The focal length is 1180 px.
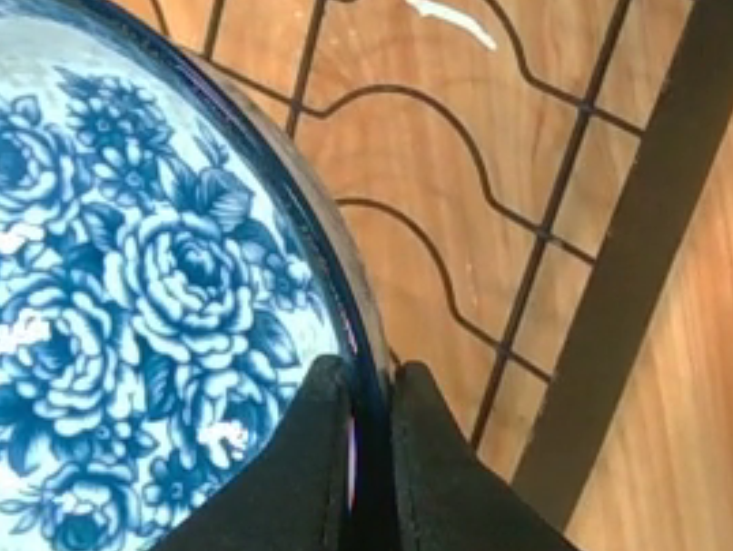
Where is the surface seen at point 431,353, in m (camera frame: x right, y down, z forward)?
(0.019, 0.022, 0.349)

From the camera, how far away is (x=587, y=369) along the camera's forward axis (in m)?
0.286

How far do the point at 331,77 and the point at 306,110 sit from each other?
0.042 ft

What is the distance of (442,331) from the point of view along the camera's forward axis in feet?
1.132

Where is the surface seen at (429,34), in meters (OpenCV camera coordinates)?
(0.018, -0.069, 0.334)

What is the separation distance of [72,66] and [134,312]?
0.042 m

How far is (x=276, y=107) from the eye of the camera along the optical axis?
1.205ft

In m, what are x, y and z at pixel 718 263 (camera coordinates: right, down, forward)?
(0.092, -0.003, 0.307)

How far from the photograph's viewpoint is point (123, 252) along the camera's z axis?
186mm

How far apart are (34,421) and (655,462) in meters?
0.191

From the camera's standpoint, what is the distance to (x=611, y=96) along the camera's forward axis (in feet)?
0.985

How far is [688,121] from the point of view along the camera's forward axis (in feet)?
0.854

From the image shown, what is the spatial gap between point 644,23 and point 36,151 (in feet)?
0.554

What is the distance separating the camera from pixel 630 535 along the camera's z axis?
0.338m

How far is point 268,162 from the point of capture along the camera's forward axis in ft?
0.432

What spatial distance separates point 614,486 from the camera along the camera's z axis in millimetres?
338
